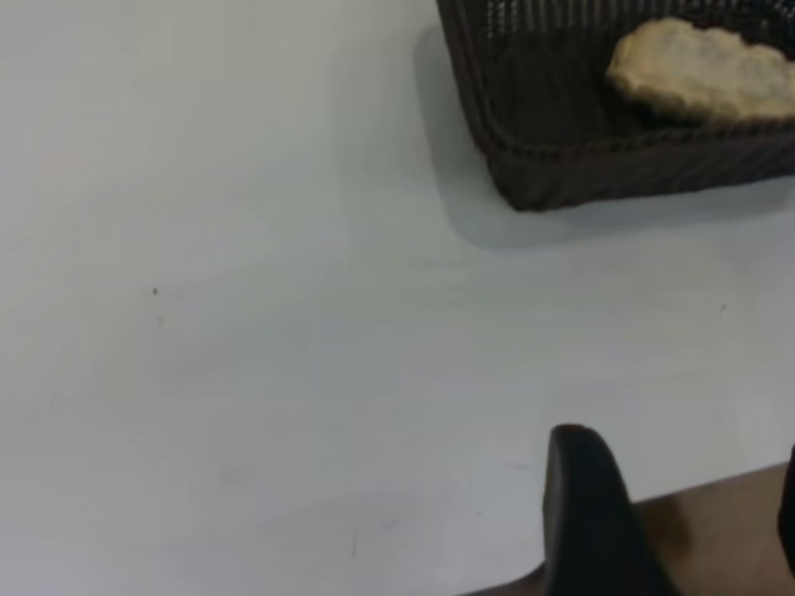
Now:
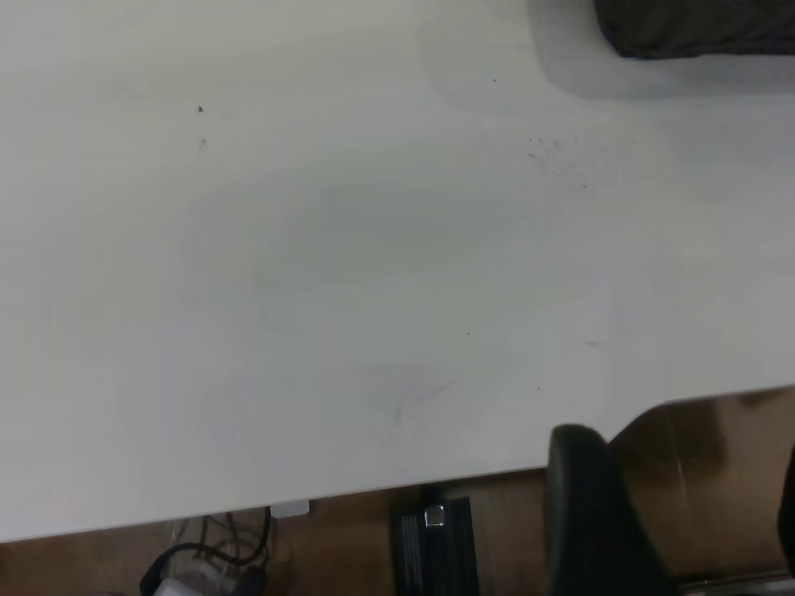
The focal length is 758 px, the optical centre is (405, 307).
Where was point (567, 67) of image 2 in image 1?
[471, 224]
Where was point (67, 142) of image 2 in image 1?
[34, 333]
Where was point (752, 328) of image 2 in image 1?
[657, 437]
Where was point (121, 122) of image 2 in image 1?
[82, 310]
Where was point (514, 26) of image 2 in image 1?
[423, 193]
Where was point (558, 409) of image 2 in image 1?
[496, 531]
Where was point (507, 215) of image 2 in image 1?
[433, 357]
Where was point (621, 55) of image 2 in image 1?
[516, 210]
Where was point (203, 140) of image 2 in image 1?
[157, 319]
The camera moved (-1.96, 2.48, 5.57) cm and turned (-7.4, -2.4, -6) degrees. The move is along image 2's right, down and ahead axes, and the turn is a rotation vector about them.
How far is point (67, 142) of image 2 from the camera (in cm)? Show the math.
In image 1: (34, 333)
Lens distortion: small
Corrected for the turn = (34, 333) rotated by (7.4, 2.4, 6) degrees = (75, 199)
Disparity in y = 199 - 142 = 57 px
Pixels from centre = 199 - 307 = -108 px
Depth = (focal length * move down - pixels from centre * move ahead) / disparity = (758 * 2.48 - (-108) * 5.57) / 57 = (1879.84 - (-601.56)) / 57 = 2481.4 / 57 = 43.5 cm
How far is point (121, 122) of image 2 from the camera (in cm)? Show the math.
In image 1: (82, 310)
Lens distortion: small
Corrected for the turn = (82, 310) rotated by (7.4, 2.4, 6) degrees = (122, 180)
Disparity in y = 180 - 122 = 58 px
Pixels from centre = 180 - 307 = -127 px
Depth = (focal length * move down - pixels from centre * move ahead) / disparity = (758 * 2.48 - (-127) * 5.57) / 58 = (1879.84 - (-707.39)) / 58 = 2587.23 / 58 = 44.6 cm
